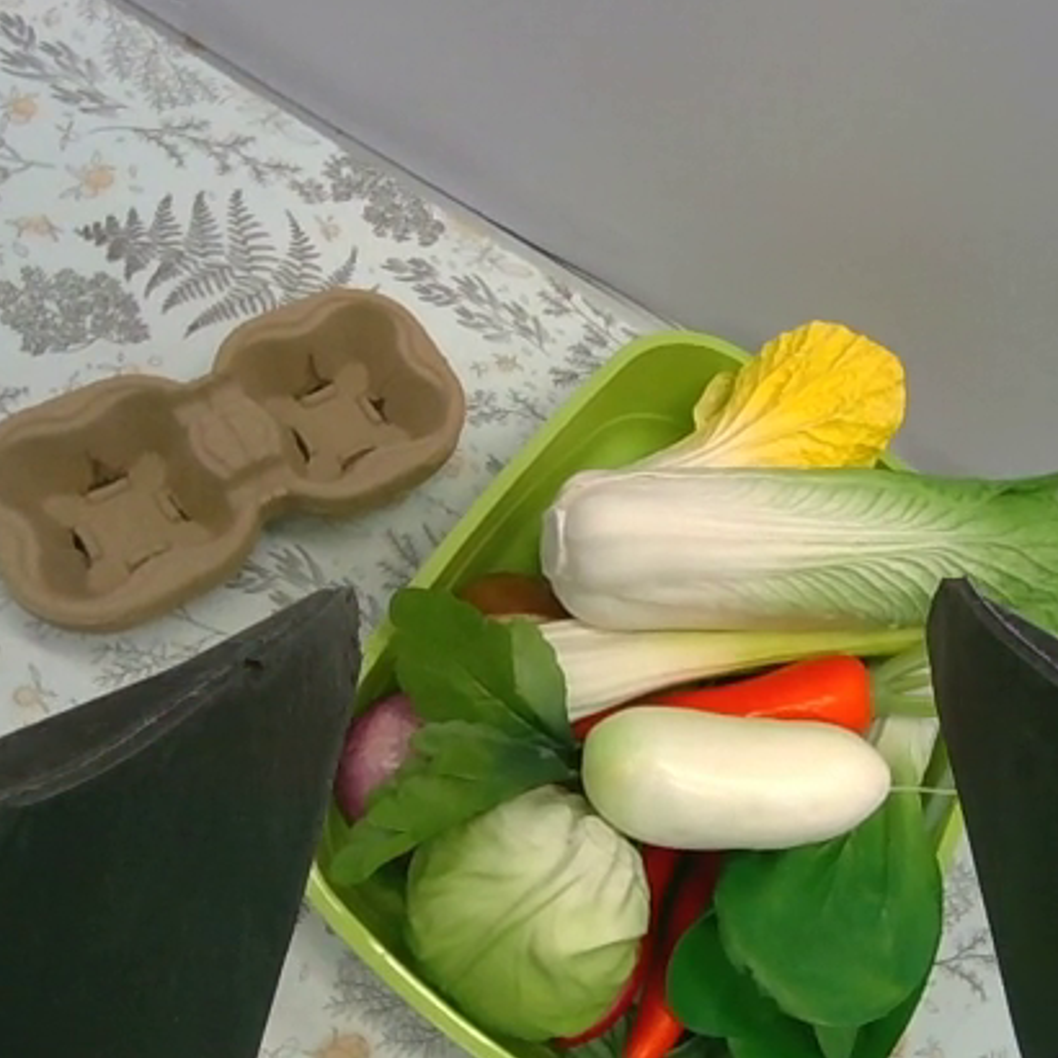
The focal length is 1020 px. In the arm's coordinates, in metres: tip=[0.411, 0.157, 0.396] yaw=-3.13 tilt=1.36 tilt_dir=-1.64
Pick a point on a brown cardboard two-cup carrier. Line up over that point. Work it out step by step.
Brown cardboard two-cup carrier: pixel (122, 496)
Spot straight below the gripper: (395, 844)
Error right in the image: about -0.136 m
Error up in the image: about 0.156 m
Image right, in the arm's axes = (cos(yaw), sin(yaw)) = (cos(-3.13), sin(-3.13)) = (-1.000, -0.012)
Image up, in the arm's axes = (-sin(yaw), cos(yaw)) = (0.012, -1.000)
Move = error right * image right + error up * image up = -0.136 * (-1.000, -0.012) + 0.156 * (0.012, -1.000) = (0.138, -0.154) m
Target = tip + move = (0.411, 0.157) + (0.138, -0.154) = (0.549, 0.003) m
Length of the move = sqrt(0.138^2 + (-0.154)^2) = 0.207 m
Lined up already (within 0.02 m)? 0.207 >= 0.02, so no
